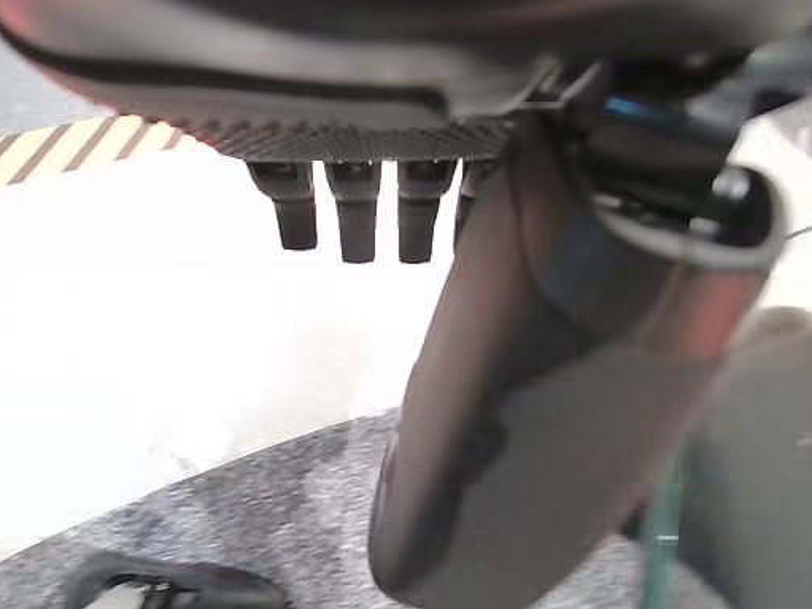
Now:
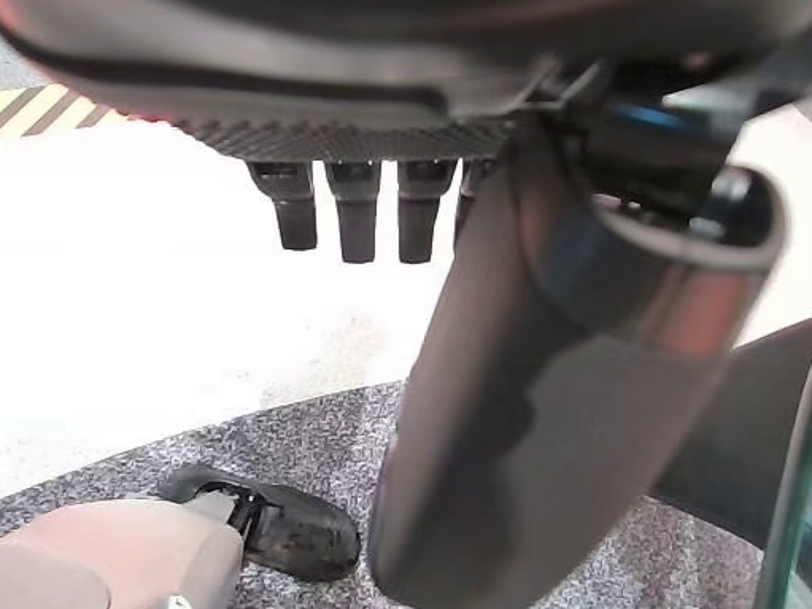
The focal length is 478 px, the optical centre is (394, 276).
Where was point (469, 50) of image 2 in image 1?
on the gripper
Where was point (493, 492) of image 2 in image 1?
on the gripper
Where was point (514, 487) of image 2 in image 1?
on the gripper
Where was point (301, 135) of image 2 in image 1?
on the gripper
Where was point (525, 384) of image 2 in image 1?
on the gripper
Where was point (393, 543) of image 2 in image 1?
on the gripper
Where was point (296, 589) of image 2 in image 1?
out of view
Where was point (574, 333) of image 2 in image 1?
on the gripper
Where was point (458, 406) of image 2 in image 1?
on the gripper
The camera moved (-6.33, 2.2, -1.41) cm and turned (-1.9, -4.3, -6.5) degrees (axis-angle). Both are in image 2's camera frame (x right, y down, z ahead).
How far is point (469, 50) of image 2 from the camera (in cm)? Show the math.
Same point in image 1: it moves with the camera, so can't triangulate
Depth ≈ 5.2 cm
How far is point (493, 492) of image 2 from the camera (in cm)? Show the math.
Same point in image 1: it moves with the camera, so can't triangulate
Depth ≈ 6.8 cm
